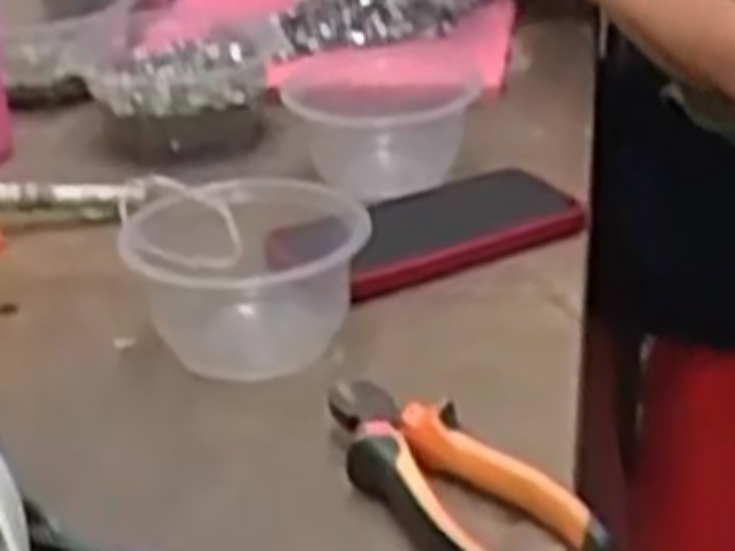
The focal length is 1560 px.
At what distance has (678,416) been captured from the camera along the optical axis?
4.298 feet

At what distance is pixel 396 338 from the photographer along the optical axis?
29.80 inches

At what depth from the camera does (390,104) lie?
1.05 metres

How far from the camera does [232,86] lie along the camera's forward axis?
955mm

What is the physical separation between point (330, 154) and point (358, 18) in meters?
0.24

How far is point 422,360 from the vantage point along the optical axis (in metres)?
0.74

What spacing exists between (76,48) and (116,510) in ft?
1.62

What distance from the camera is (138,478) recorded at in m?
0.67

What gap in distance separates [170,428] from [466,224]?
0.28 metres

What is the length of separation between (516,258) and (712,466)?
589 mm

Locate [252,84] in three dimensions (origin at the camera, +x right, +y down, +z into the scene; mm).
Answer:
(-72, -119, 974)

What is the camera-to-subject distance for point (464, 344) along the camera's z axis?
76.1 centimetres

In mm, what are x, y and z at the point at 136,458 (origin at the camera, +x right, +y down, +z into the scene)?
(-100, 79, 685)

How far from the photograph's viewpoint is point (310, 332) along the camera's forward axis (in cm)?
79.0

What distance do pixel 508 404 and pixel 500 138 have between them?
273mm

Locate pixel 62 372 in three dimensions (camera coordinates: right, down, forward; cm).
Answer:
(-14.5, 4.6, 74.8)

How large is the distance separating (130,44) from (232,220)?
0.868 ft

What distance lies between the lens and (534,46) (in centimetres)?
114.8
